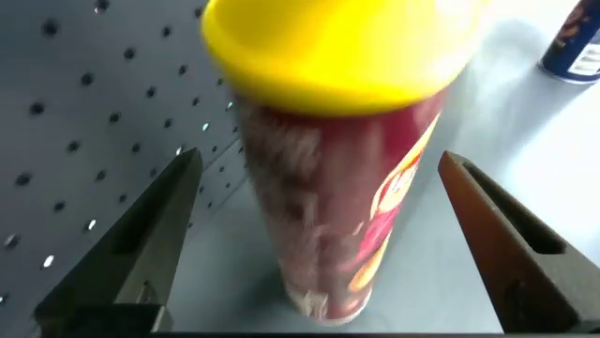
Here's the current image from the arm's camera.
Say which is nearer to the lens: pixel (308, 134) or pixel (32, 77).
pixel (308, 134)
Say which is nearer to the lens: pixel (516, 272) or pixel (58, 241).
pixel (516, 272)
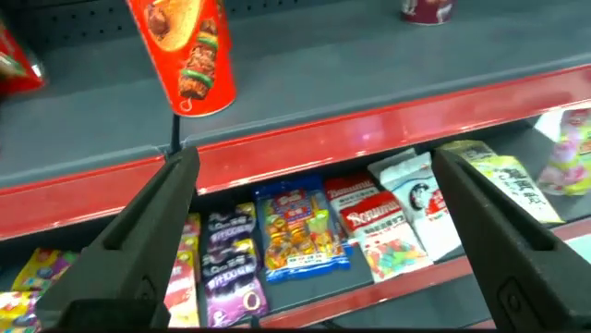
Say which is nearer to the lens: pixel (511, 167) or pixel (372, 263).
pixel (372, 263)
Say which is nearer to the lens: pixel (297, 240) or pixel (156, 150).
pixel (156, 150)
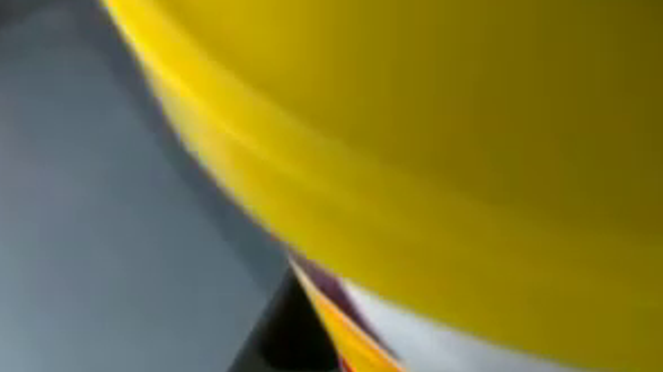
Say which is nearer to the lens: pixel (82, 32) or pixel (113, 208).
pixel (113, 208)
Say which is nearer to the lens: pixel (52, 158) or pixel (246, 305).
pixel (246, 305)
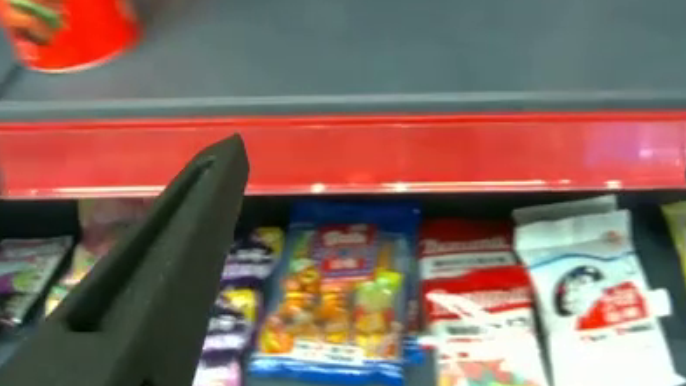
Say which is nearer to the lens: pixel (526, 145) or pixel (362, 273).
pixel (526, 145)
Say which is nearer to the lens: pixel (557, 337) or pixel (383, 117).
pixel (383, 117)
